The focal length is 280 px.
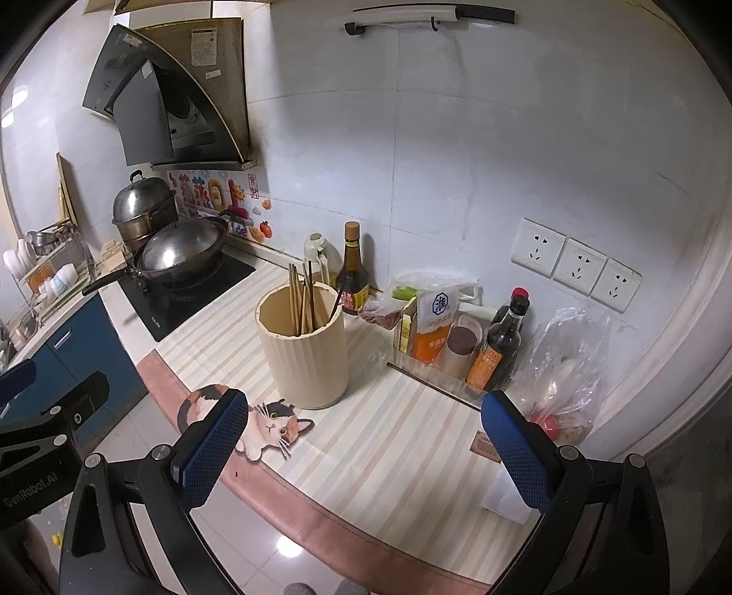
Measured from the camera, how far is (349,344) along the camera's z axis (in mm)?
620

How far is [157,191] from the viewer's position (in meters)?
0.760

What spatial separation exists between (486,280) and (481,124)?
11.60 inches

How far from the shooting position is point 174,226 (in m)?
0.667

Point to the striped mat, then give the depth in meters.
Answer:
[389, 453], 0.434 meters

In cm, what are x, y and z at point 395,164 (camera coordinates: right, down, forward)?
(5.5, -27.3, 47.7)

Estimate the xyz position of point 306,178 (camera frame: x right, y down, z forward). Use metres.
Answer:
(-0.142, -0.312, 0.607)

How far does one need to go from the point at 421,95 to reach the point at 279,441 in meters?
0.639

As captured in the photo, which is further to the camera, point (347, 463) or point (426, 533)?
point (347, 463)

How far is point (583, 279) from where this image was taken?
38.7 cm

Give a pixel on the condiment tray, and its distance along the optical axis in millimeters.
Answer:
(437,375), 534 millimeters

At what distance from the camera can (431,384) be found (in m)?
0.539

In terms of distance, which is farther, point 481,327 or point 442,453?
point 481,327

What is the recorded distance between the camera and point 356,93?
41.6 cm

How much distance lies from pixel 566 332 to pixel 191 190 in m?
1.272

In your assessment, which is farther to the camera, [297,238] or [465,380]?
[297,238]

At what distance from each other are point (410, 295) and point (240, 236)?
66.6cm

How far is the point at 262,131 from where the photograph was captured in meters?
0.579

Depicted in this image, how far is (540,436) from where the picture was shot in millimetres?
74
